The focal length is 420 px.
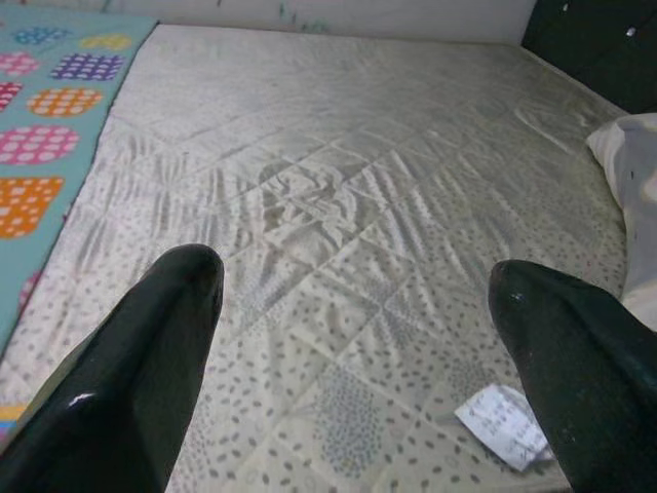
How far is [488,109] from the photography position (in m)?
1.027

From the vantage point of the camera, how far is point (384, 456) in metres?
0.376

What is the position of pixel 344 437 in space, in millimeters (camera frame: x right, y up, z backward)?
(9, -174, -384)

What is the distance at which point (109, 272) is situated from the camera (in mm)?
499

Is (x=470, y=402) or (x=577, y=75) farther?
(x=577, y=75)

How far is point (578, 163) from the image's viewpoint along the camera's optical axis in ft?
2.863

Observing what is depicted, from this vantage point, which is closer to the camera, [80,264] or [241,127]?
[80,264]

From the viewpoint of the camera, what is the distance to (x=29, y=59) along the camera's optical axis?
0.900m

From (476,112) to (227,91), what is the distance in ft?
1.928

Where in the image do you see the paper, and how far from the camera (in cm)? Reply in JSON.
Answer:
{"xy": [504, 423], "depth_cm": 37.7}

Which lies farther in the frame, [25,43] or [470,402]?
[25,43]

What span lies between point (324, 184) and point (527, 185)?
1.254 feet

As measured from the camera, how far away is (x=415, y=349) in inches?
18.28

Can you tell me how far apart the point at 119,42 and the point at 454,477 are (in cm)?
117.8

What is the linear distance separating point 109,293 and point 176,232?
0.121 meters

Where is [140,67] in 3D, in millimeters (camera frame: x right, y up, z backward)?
(-452, 423, -958)

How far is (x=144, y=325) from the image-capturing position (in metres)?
0.067

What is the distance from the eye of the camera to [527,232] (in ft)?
2.156
